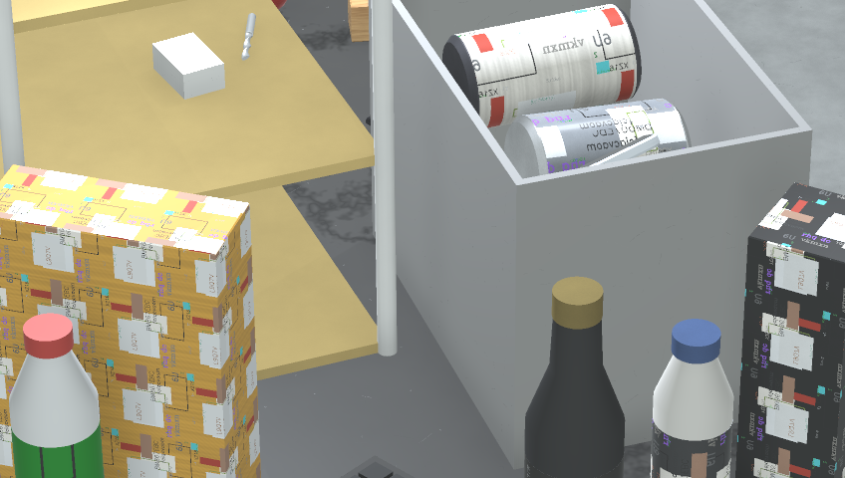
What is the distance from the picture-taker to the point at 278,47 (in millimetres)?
2390

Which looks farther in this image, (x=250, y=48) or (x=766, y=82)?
(x=250, y=48)

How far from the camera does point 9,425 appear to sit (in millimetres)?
2185

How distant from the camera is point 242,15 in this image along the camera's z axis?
2428mm

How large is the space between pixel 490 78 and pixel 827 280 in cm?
29.9

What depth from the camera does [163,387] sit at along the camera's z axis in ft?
6.986

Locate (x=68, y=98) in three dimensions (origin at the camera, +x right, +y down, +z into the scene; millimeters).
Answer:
(-241, -96, 2334)

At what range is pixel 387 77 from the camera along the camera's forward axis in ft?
7.322

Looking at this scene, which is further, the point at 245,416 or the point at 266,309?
the point at 266,309

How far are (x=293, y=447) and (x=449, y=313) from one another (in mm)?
147

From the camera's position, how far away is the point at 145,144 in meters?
2.282

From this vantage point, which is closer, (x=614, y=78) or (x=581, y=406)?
(x=581, y=406)

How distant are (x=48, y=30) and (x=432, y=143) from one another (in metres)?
0.310

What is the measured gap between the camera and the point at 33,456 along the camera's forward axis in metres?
2.099

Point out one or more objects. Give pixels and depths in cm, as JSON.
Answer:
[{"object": "bottle", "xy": [575, 394], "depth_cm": 202.3}, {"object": "block", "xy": [188, 66], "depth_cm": 233.0}]

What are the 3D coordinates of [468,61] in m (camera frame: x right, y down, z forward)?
(0.031, -0.118, 2.270)

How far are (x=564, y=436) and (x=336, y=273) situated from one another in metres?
0.431

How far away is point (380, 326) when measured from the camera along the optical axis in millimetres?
2341
